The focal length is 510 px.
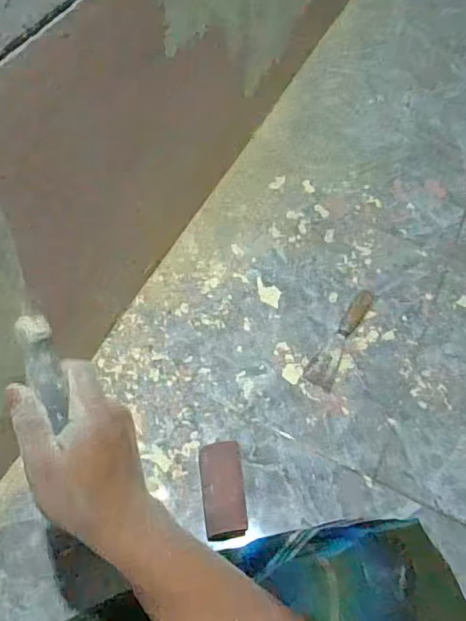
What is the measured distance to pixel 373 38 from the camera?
3.753 ft

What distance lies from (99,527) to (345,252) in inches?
23.78

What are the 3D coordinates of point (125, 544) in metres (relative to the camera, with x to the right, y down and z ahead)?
(-0.072, 0.158, 0.342)

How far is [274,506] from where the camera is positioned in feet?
1.997

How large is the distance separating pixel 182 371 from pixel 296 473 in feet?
0.659

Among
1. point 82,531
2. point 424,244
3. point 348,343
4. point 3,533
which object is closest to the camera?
point 82,531

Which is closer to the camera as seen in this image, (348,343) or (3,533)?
(3,533)

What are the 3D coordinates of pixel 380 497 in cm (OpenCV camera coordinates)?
(18.0, 22.8, 61.8)

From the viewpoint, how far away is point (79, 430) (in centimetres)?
34.0

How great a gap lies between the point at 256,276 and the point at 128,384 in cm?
25.5

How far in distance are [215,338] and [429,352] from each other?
0.308 m

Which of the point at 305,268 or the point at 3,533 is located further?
the point at 305,268

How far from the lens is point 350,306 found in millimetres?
761

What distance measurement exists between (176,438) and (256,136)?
22.26 inches

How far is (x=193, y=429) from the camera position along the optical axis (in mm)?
658

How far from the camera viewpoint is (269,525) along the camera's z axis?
0.594m

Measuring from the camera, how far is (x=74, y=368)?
346 millimetres

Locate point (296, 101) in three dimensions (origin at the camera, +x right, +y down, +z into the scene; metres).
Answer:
(0.124, -0.404, 0.998)

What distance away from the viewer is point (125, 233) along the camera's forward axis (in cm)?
71.1

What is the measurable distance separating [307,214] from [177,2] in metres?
0.394

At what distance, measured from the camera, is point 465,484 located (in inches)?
25.27

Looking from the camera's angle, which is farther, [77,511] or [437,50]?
[437,50]

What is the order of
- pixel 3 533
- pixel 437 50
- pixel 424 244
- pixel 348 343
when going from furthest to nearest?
1. pixel 437 50
2. pixel 424 244
3. pixel 348 343
4. pixel 3 533
